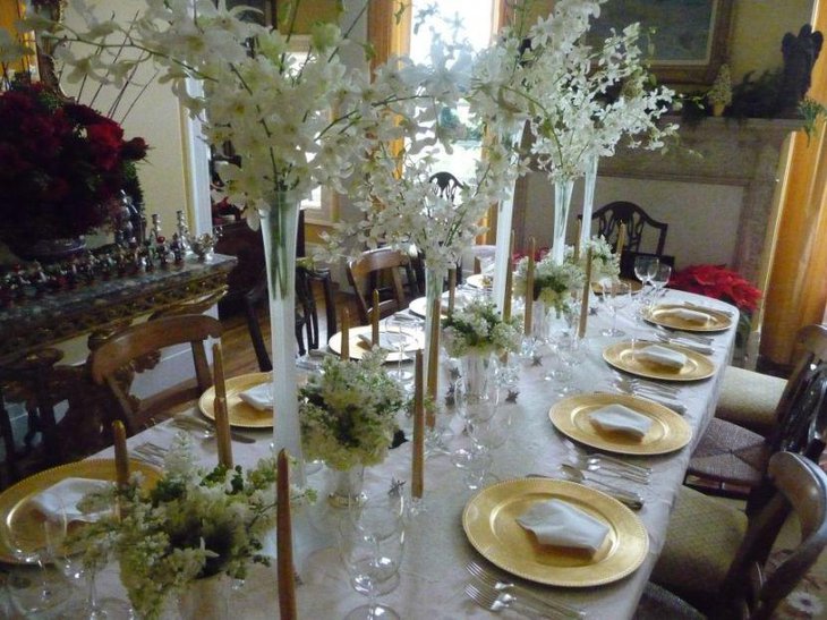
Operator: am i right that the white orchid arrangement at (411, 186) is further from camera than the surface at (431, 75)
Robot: Yes.
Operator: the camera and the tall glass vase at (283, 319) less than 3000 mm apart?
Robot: Yes.
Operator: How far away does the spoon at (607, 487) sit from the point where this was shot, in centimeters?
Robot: Depth: 179.7 cm.
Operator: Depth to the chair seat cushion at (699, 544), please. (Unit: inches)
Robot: The depth is 83.7 in.
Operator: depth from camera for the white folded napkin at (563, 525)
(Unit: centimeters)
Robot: It's about 163.2 cm away.
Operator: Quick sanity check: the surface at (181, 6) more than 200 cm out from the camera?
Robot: No.
